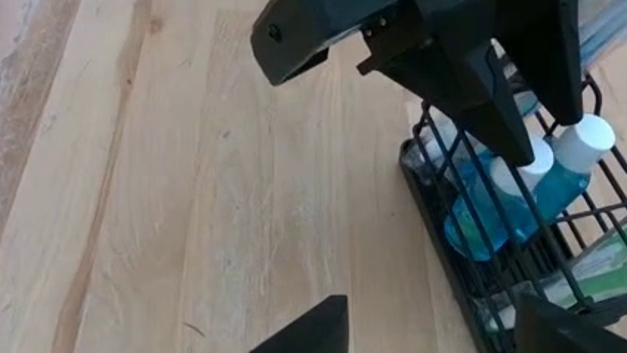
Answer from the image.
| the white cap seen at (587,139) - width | 1.1 in |
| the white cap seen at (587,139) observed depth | 8.8 in |
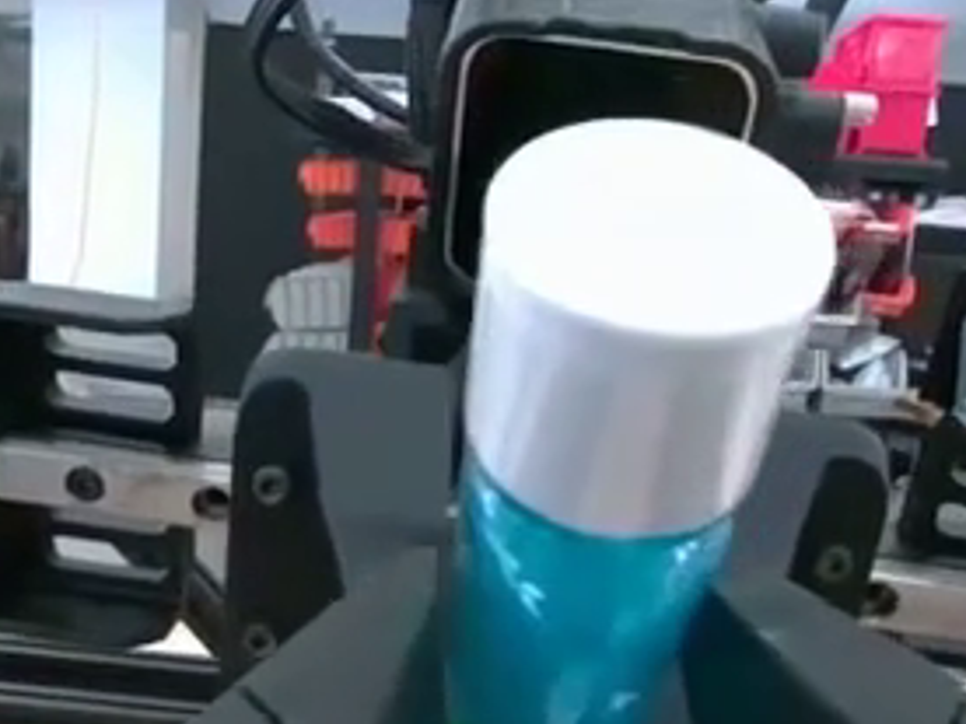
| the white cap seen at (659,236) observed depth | 2.7 in |
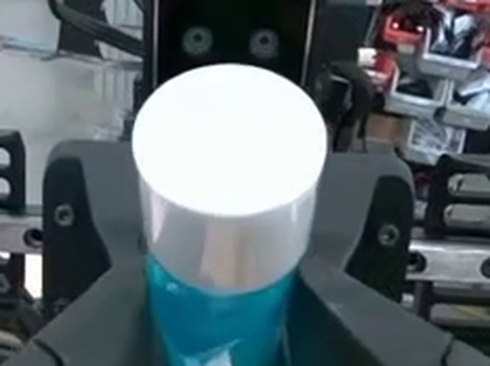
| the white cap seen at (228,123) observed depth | 3.1 in |
